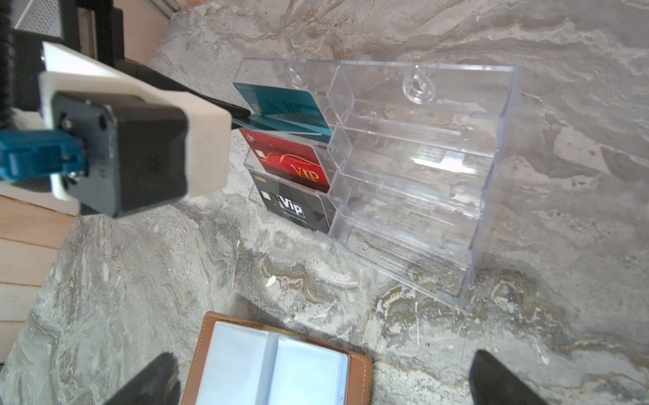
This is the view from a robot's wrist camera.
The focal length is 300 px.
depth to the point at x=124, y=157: 3.3 in.
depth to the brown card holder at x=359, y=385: 8.3 in.
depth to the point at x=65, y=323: 17.5 in.
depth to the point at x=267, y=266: 11.5 in.
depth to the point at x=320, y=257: 10.5 in.
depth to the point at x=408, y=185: 9.6 in.
